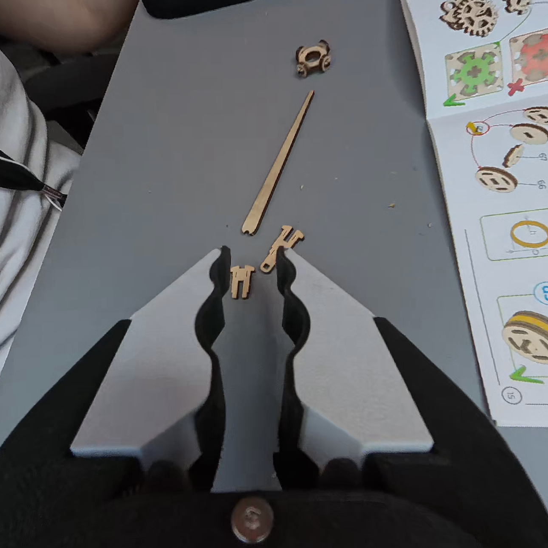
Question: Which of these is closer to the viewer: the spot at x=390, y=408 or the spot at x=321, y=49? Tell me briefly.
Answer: The spot at x=390, y=408.

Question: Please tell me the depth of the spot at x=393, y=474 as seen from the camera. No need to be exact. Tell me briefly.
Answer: Depth: 0.06 meters.

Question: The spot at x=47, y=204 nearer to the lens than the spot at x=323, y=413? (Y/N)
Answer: N

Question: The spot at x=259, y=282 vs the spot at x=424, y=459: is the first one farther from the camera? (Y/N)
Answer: Y

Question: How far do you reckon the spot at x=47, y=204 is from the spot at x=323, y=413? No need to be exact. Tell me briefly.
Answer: ~0.29 meters

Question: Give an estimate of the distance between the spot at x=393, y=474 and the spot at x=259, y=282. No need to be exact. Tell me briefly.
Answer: Somewhere around 0.13 meters.

